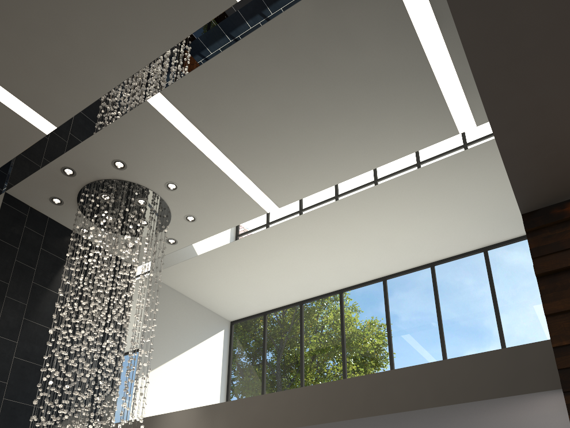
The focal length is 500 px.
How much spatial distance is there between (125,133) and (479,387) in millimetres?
4928

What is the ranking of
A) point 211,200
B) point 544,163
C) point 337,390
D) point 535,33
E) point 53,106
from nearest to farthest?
point 535,33 < point 544,163 < point 337,390 < point 53,106 < point 211,200

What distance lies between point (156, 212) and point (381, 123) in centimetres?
329

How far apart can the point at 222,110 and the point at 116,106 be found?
1.18m

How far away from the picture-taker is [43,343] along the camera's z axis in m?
6.62

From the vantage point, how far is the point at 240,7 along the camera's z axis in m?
5.09

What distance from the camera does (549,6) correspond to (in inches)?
62.2

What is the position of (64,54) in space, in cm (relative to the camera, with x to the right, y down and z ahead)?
(-221, -154, 548)

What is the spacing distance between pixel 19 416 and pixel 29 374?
57 centimetres

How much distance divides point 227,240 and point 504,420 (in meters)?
4.76

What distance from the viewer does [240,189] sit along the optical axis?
23.1 feet

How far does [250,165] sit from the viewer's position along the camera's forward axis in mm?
6682

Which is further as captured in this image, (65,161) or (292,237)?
(292,237)

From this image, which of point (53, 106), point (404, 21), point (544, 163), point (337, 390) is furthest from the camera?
point (53, 106)

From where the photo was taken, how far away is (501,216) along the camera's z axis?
748cm

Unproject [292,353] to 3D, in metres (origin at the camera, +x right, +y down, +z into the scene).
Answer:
(0.15, 2.59, 9.07)

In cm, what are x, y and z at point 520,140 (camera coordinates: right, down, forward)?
(88, -26, 197)

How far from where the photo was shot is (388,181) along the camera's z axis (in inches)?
272

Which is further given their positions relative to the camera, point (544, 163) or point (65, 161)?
point (65, 161)

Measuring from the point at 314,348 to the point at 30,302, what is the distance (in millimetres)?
4724

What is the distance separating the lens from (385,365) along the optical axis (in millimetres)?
7902

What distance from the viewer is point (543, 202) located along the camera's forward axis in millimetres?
2251

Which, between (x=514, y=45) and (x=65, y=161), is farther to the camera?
(x=65, y=161)
